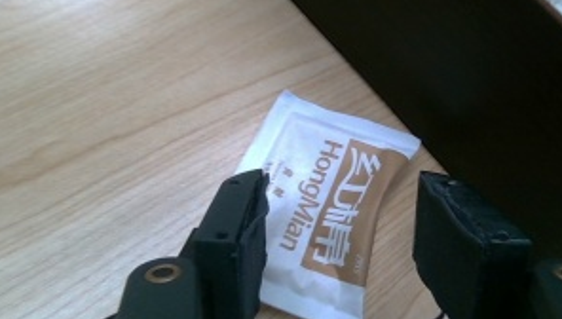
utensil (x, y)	No utensil in view.
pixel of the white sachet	<321, 202>
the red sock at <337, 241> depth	No red sock in view.
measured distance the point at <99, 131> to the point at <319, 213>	72 mm.
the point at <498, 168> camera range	125 mm.
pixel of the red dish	Can't see any red dish.
